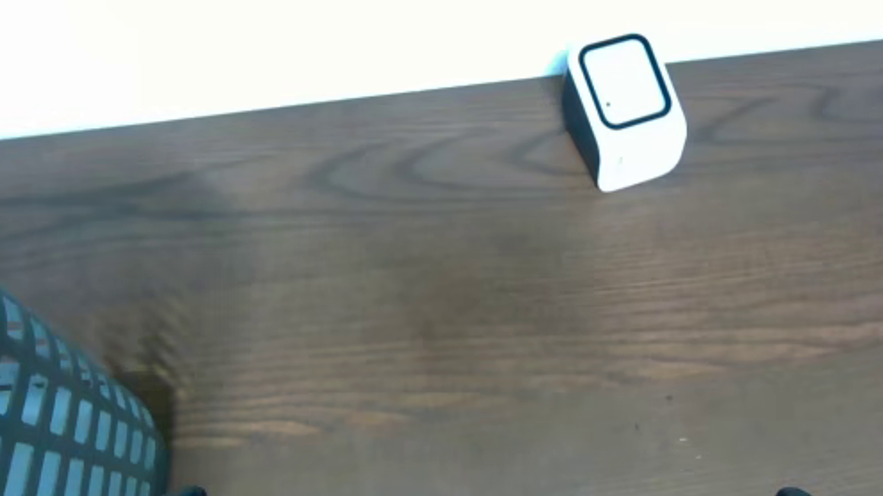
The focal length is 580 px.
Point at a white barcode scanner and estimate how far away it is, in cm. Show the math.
Pixel: (625, 116)
Edges: (599, 41), (645, 180)
Size in the image = √((645 − 599)² + (180 − 41)²) = 146 px
Physical size ≈ 13.4 cm
Depth = focal length × physical size ÷ size in the image = 580 × 13.4 ÷ 146 = 53.2 cm
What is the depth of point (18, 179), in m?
0.58
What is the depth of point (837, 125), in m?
0.61
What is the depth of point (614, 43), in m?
0.53
